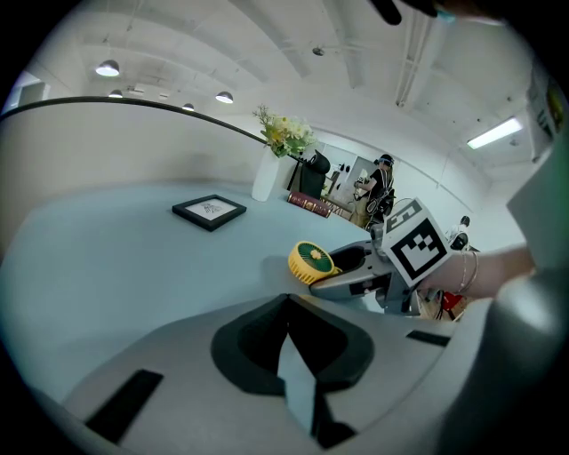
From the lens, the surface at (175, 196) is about 296mm away.
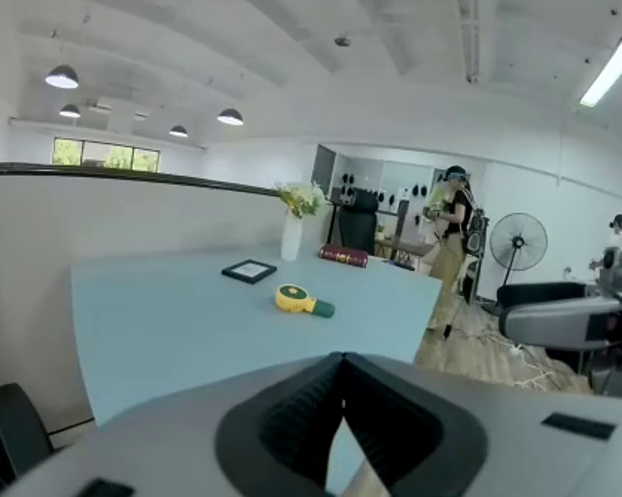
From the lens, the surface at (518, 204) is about 2337mm away.
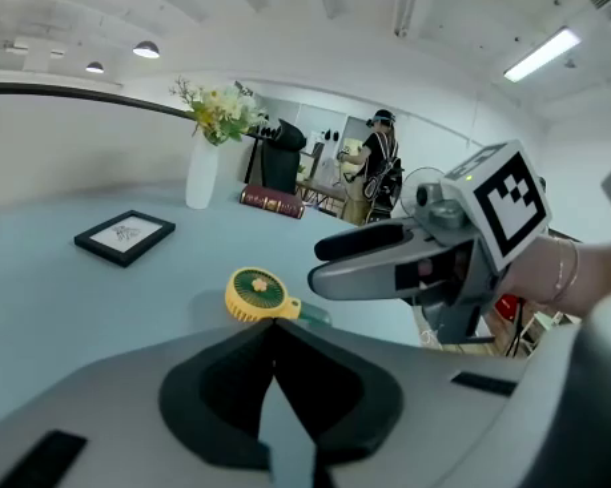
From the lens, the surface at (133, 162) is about 426mm away.
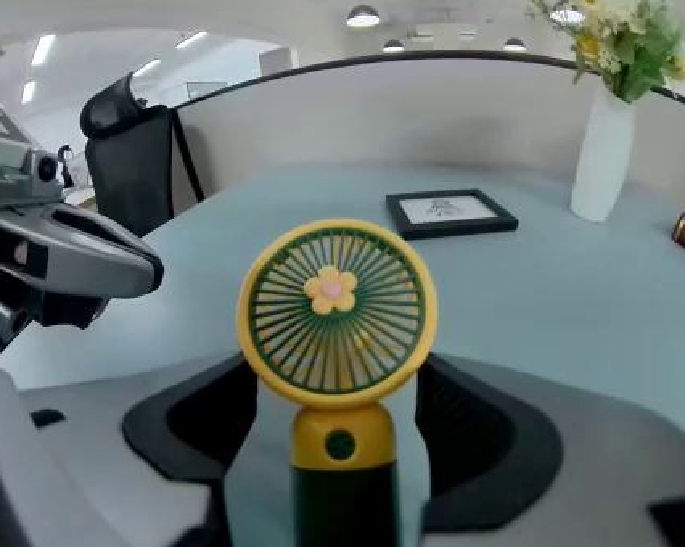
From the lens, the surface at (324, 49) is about 3775mm away.
